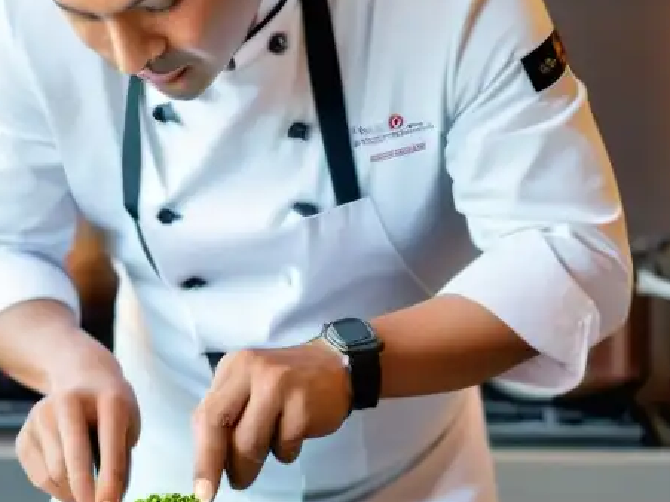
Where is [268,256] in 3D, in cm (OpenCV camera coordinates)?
(-7, 1, 197)

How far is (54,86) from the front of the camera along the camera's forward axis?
1918mm

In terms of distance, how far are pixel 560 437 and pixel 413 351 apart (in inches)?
42.2

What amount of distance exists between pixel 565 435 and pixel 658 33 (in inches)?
34.8

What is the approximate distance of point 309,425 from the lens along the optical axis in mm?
1475

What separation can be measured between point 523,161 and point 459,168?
3.6 inches

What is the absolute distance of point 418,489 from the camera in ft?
6.96

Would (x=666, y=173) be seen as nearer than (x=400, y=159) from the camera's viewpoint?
No

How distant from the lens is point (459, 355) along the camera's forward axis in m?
1.68

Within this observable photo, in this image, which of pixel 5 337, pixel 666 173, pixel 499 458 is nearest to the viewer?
pixel 5 337

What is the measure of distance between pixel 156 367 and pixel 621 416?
2.97ft

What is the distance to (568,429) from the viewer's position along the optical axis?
2.67 meters

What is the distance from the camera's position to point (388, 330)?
1632mm

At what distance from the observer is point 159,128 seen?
6.36 feet

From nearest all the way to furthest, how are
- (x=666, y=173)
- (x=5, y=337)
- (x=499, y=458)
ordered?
(x=5, y=337), (x=499, y=458), (x=666, y=173)

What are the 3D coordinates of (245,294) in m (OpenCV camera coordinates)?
(-0.10, 0.05, 2.01)

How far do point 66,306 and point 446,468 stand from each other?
1.76 feet

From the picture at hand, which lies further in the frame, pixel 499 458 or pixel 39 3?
pixel 499 458

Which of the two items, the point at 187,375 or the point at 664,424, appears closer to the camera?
the point at 187,375

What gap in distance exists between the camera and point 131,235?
2.02 metres

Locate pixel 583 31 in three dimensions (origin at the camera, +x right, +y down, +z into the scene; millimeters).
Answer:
(435, -386, 3185)

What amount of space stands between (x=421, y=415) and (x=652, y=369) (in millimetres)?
1208

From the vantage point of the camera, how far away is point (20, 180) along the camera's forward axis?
1.98m
